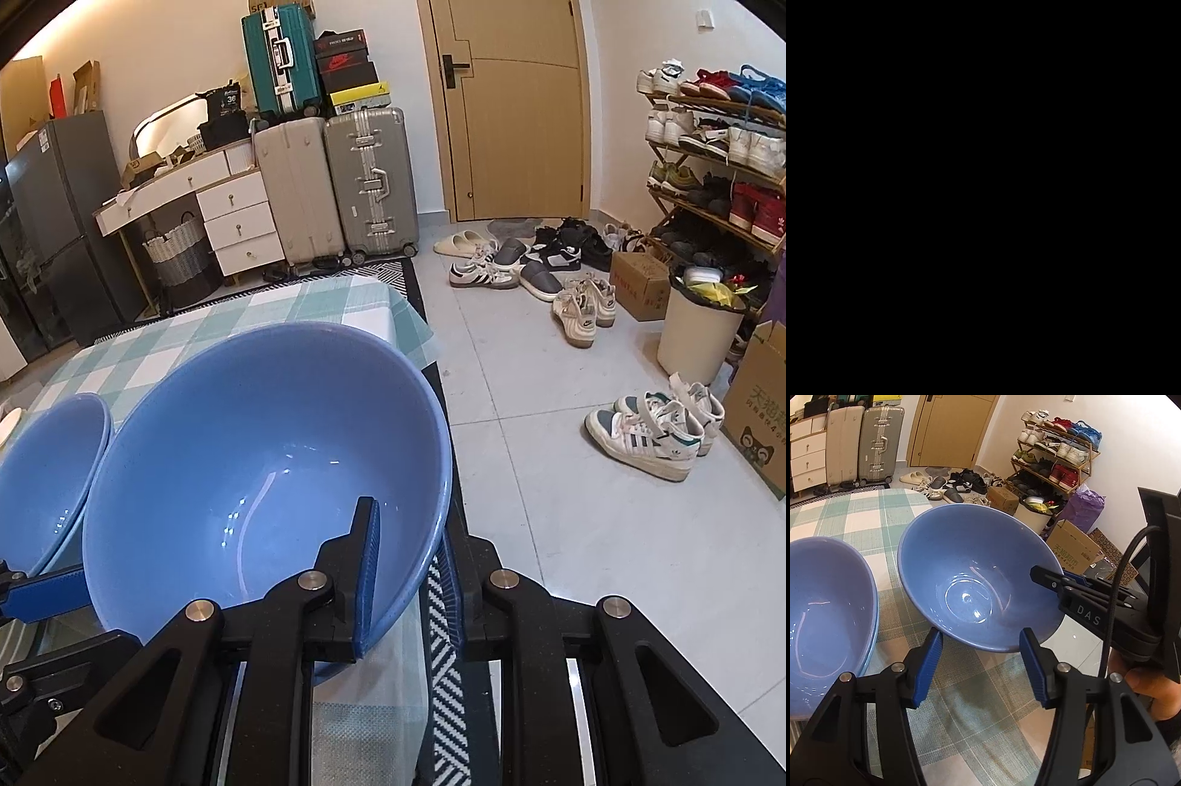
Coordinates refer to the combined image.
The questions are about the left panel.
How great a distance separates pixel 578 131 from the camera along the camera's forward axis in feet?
5.274

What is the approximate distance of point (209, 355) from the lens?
7.12 inches

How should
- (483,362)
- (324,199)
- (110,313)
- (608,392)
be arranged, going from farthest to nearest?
(110,313) → (324,199) → (483,362) → (608,392)

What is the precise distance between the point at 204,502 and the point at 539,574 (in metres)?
0.599

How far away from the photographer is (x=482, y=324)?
1168 mm

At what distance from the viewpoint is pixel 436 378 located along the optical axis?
0.997 m

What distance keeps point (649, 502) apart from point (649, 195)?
1.648m

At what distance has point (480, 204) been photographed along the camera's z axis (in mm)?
1974

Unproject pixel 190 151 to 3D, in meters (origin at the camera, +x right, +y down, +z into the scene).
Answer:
(-0.974, -1.182, 1.305)

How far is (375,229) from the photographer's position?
158.4cm

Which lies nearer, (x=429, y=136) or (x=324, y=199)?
(x=324, y=199)

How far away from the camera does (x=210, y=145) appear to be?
1.299 metres

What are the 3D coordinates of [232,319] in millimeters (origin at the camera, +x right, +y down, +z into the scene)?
(-219, -103, 466)

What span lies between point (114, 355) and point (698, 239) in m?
1.758

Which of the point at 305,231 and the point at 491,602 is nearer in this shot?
the point at 491,602

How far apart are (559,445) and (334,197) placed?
1397 mm

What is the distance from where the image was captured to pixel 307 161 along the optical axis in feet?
4.478
